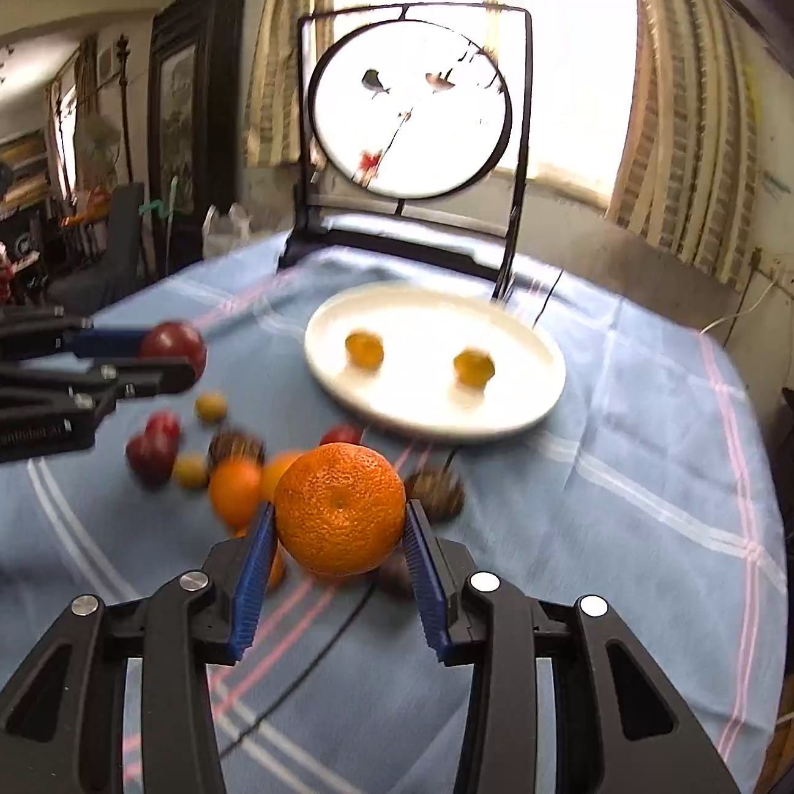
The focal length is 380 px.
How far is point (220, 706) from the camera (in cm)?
14.8
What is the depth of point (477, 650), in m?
0.061
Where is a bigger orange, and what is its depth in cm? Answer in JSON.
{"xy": [340, 499], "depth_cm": 11.2}
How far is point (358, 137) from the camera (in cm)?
44.2
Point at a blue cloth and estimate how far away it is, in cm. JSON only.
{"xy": [639, 496], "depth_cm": 24.1}
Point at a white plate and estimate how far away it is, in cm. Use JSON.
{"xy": [415, 394], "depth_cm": 33.0}
